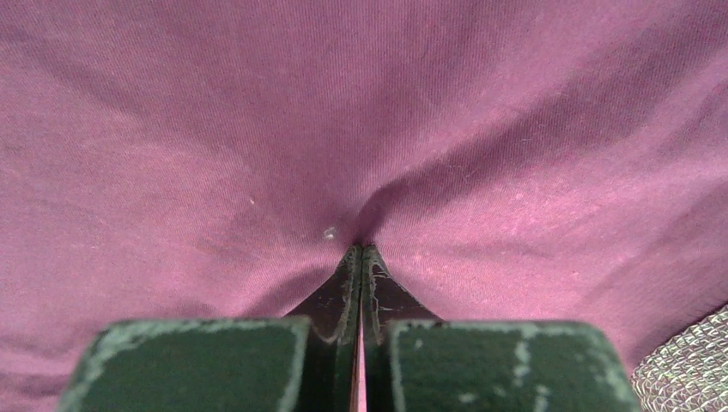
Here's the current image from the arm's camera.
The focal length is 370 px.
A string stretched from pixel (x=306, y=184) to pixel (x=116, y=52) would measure 0.064 m.
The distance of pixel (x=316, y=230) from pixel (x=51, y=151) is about 0.086 m.
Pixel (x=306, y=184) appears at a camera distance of 0.126 m.
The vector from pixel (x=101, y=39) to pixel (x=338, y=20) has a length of 0.061 m.
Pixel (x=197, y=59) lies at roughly 0.099 m from the camera.
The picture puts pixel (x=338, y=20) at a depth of 0.095 m.
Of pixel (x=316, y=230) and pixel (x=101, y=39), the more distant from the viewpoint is pixel (x=316, y=230).
